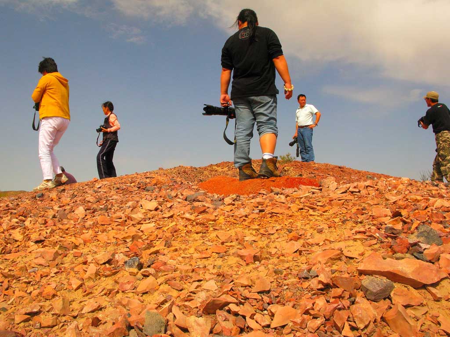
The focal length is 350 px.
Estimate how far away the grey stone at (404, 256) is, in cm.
227.0
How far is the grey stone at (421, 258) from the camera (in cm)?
225.8
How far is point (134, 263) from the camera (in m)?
2.58
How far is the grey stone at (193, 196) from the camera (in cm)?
427.3
